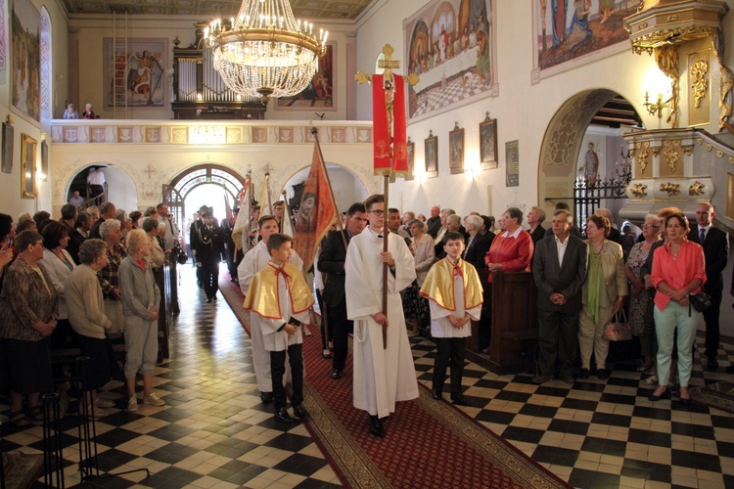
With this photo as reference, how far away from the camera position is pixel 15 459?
4.30 m

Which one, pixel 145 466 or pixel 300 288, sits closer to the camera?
pixel 145 466

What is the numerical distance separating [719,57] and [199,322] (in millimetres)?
8240

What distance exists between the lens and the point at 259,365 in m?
5.70

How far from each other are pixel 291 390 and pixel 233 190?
1600 cm

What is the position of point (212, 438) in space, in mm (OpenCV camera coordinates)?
(-1224, 1542, 4852)

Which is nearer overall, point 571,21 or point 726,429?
point 726,429

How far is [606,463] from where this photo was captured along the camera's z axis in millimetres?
4297

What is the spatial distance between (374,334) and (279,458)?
1.16m

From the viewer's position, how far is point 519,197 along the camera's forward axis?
12070 millimetres

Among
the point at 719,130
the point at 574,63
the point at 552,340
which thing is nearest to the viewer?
the point at 552,340

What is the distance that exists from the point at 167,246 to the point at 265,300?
18.6 ft

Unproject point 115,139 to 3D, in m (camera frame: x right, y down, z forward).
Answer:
(-7.77, -3.26, 18.92)

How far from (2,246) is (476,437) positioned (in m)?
4.31

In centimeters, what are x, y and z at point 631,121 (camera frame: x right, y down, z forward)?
(745, -346, 1720)

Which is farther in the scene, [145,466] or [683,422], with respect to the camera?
[683,422]

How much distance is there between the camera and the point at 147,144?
19.1m

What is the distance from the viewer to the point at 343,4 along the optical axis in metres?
20.8

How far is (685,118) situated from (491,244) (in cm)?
325

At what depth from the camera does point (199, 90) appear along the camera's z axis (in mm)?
20625

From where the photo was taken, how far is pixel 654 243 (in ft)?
20.9

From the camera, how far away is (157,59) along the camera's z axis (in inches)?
841

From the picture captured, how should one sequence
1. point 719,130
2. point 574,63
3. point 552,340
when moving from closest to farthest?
point 552,340 → point 719,130 → point 574,63
